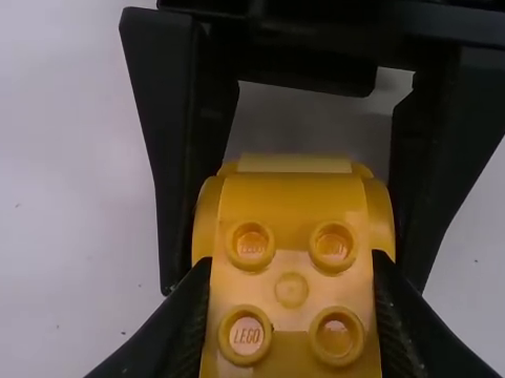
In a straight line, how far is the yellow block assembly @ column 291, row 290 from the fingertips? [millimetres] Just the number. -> 17
